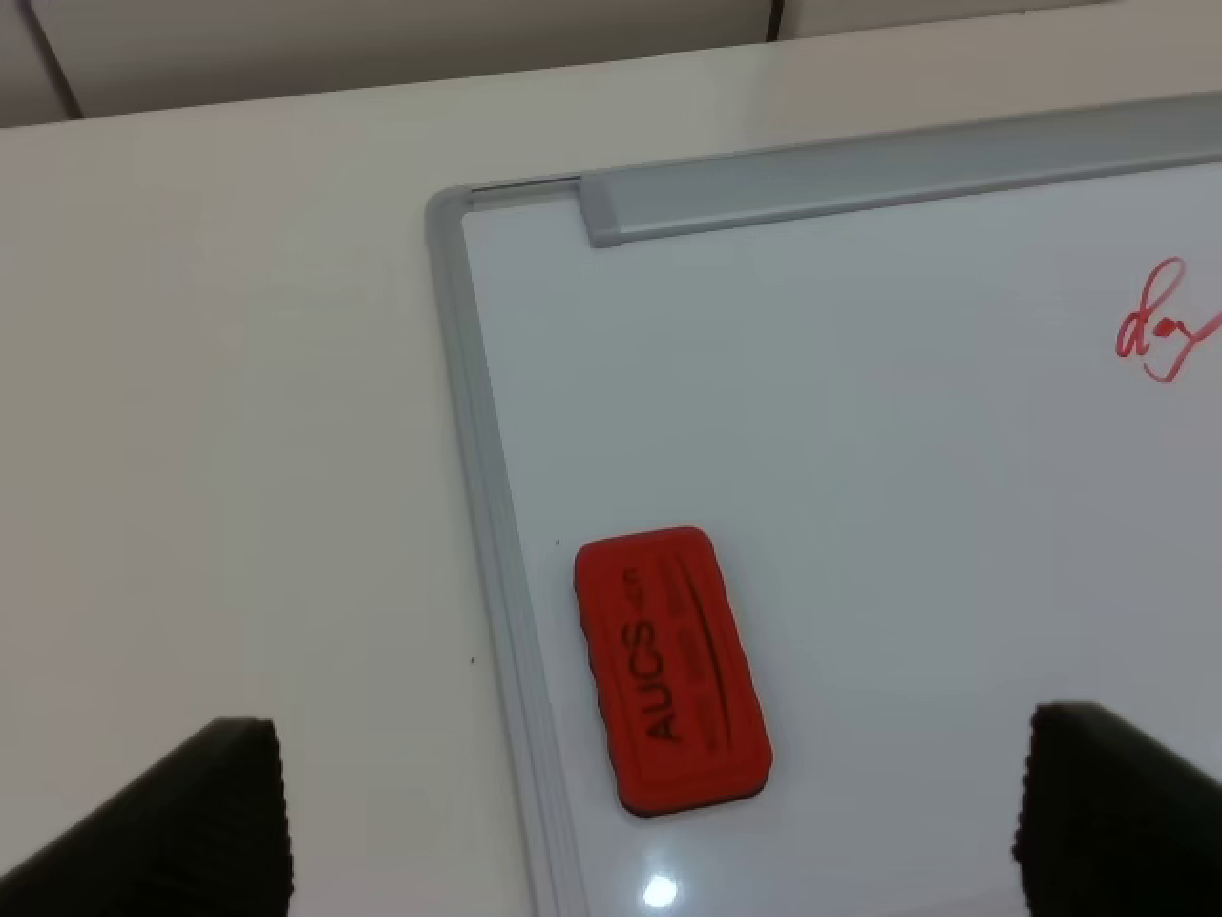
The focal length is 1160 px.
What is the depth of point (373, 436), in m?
0.511
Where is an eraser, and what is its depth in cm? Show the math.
Pixel: (690, 746)
Edges: (642, 533), (702, 806)
Size in pixels = sqrt((702 - 642)**2 + (806 - 533)**2) = 280 px
True size ~ 10.7 cm
Distance from the camera = focal length * true size / size in pixels = 1160 * 10.7 / 280 = 44.3 cm
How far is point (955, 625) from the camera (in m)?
0.469
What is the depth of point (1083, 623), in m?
0.471
